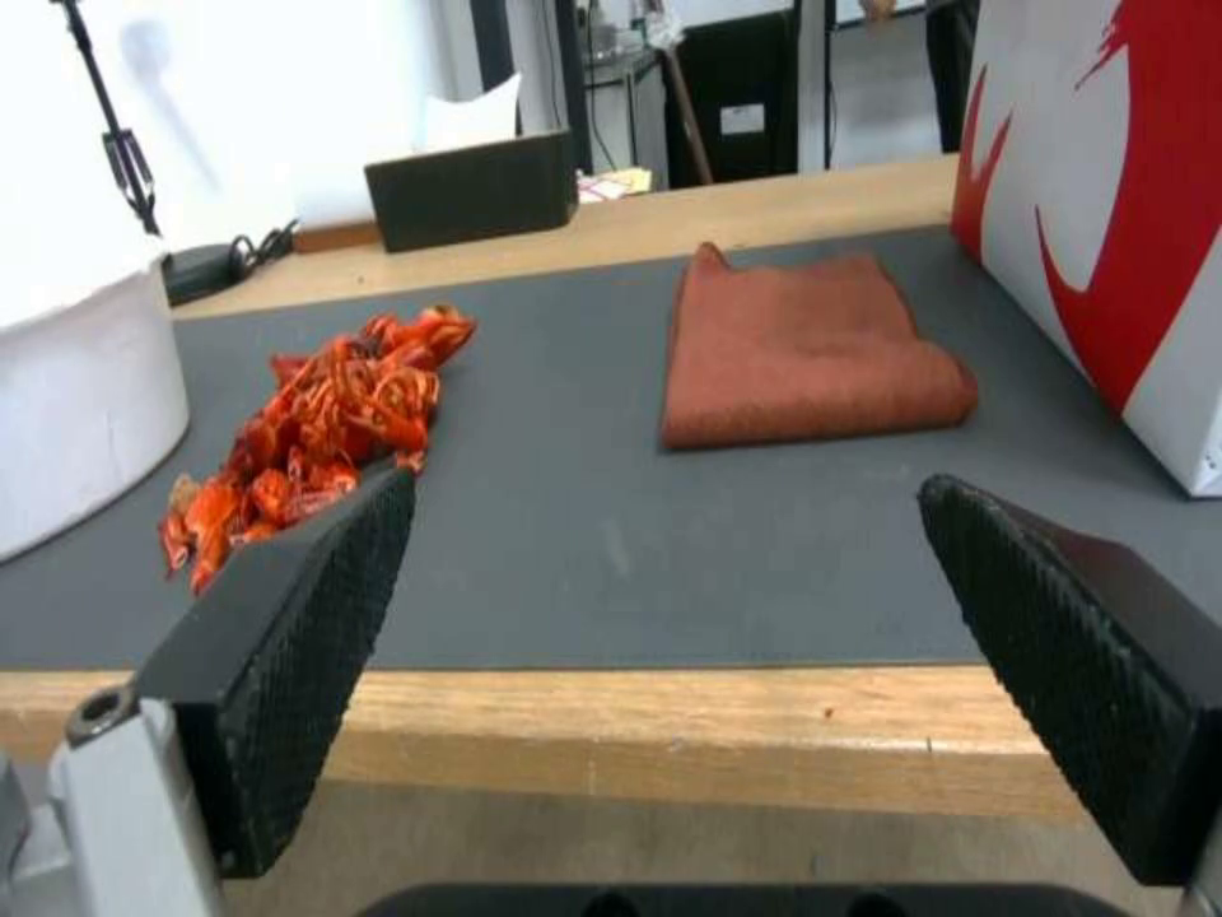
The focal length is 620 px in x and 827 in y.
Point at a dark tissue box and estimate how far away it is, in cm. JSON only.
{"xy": [516, 186], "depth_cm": 72.3}
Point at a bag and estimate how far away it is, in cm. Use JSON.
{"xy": [1088, 192], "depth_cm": 28.5}
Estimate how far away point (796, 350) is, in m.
0.34
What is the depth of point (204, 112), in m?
0.85
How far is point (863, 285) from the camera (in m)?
0.40
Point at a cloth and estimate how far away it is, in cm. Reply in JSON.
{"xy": [812, 352], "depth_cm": 33.5}
